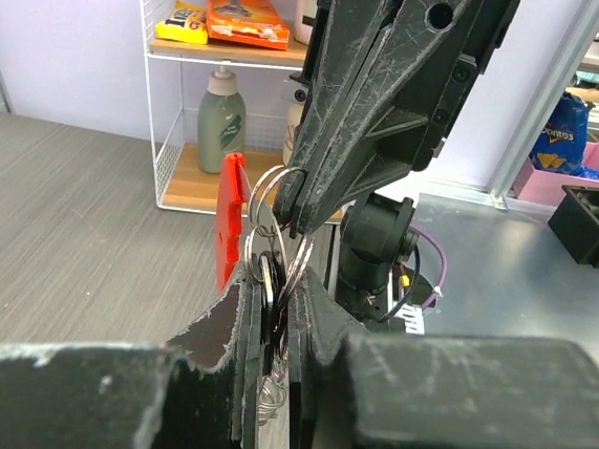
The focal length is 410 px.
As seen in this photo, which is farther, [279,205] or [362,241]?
[362,241]

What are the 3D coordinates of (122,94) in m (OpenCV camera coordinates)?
(-0.342, -0.250, 0.780)

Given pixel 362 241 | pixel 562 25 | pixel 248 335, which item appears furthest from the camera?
pixel 562 25

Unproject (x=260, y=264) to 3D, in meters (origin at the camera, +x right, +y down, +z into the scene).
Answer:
(-0.011, 0.012, 0.120)

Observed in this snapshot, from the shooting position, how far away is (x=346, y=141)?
0.12 metres

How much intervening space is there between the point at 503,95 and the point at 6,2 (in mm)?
872

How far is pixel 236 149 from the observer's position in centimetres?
70.1

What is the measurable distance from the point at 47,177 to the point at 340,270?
0.51 meters

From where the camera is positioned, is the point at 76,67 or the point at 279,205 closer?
the point at 279,205

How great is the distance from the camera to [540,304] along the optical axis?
59.2cm

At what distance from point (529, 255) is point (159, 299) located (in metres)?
0.57

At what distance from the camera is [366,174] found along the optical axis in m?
0.16

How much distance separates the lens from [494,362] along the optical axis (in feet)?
0.11

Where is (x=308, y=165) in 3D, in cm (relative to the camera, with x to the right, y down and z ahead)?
(0.3, -1.8, 12.5)

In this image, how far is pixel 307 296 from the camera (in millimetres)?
107

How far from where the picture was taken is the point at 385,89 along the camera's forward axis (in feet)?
0.42

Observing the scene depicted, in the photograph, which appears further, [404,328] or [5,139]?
[5,139]

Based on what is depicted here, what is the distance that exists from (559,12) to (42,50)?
87.2 centimetres

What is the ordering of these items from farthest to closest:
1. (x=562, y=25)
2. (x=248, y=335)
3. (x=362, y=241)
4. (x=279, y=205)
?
(x=562, y=25)
(x=362, y=241)
(x=279, y=205)
(x=248, y=335)

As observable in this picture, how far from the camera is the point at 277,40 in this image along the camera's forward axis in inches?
20.20

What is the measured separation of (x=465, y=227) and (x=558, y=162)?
0.20 meters

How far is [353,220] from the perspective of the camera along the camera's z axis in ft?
1.57

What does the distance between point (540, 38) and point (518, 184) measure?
0.873 ft
